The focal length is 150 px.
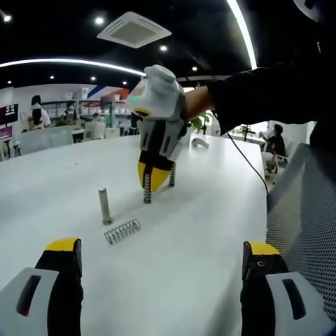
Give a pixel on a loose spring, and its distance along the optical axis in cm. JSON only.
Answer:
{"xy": [123, 232], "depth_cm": 19.0}

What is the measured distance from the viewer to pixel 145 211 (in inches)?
9.69

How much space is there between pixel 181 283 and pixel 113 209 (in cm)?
17.5

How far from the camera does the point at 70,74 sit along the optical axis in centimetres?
304.0

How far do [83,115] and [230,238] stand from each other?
4697 mm

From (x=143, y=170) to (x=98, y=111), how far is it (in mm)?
4612

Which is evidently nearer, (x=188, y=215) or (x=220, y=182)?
(x=188, y=215)

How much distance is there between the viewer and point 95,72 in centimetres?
352.3

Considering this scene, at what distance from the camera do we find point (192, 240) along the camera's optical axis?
185mm

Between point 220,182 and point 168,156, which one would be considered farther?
point 220,182

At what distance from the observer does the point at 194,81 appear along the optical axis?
441.8 cm

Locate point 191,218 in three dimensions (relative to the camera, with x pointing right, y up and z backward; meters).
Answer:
(0.039, -0.084, -0.235)

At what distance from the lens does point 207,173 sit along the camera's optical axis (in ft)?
1.522

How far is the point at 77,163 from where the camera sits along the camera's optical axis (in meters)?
0.498

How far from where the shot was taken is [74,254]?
0.218 ft

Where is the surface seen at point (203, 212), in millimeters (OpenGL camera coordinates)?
(64, -79, -253)

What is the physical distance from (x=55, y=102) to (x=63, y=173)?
4.393 metres

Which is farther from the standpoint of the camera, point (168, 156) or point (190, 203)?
point (190, 203)
